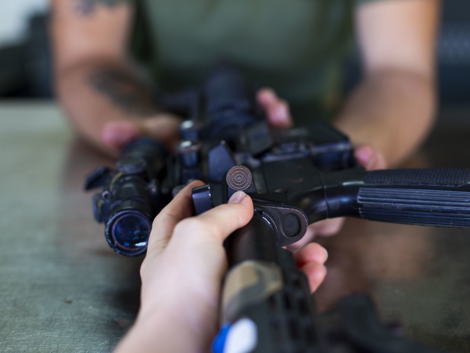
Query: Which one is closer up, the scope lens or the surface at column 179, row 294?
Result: surface at column 179, row 294
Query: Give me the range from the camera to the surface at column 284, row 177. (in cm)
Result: 59.6
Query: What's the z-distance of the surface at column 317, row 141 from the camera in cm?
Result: 63.4
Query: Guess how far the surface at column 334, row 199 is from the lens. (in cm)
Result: 58.8
